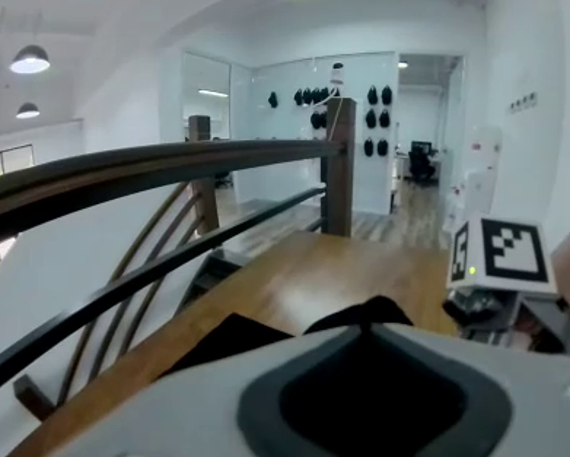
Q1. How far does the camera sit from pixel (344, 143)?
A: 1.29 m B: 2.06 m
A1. A: 1.29 m

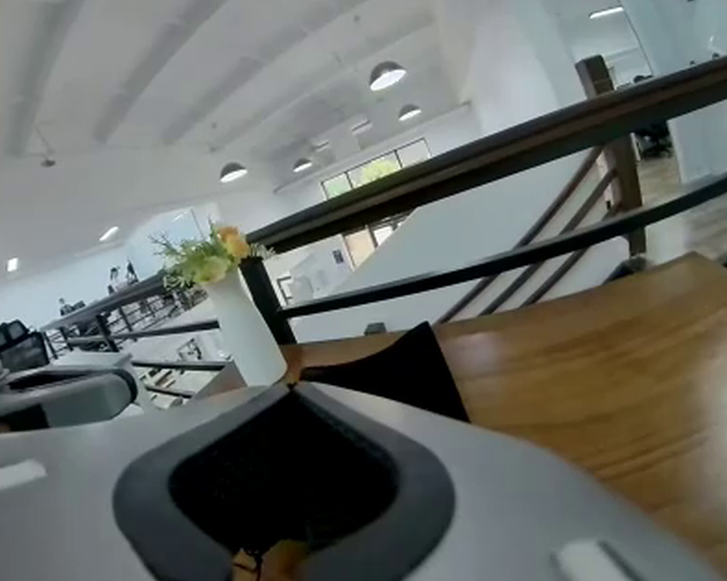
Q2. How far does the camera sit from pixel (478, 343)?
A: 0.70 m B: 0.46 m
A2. B: 0.46 m

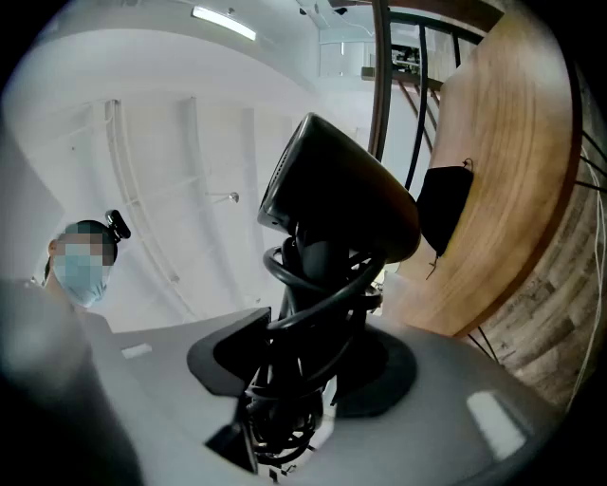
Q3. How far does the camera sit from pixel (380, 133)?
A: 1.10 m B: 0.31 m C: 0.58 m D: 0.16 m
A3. C: 0.58 m

